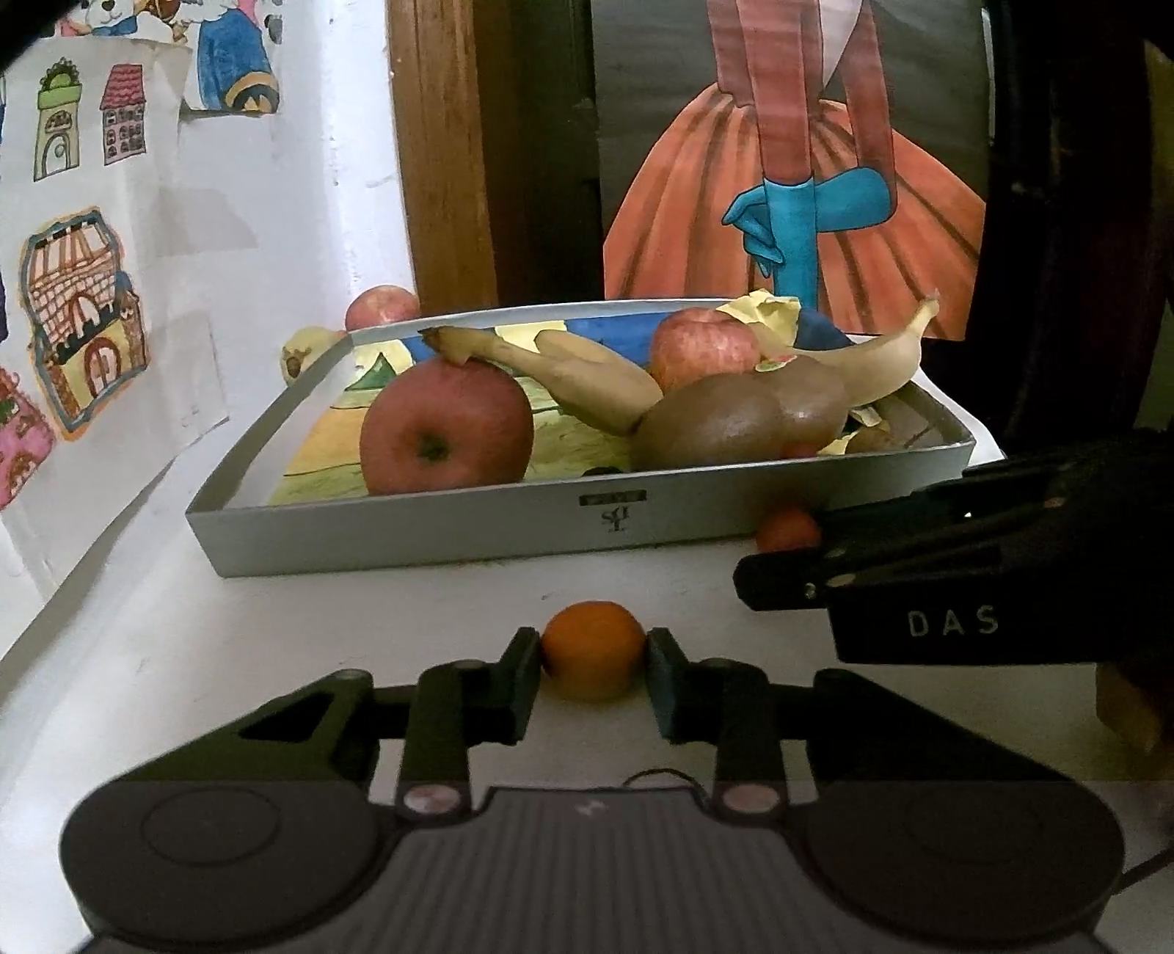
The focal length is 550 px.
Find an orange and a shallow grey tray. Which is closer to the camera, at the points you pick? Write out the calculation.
Orange: pixel (593, 643), depth ≈ 14.5 cm
Shallow grey tray: pixel (536, 518), depth ≈ 19.7 cm
Depths: 14.5 < 19.7
Closer to the camera: orange
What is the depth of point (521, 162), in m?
0.563
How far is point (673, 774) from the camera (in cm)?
13.7
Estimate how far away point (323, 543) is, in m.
0.198
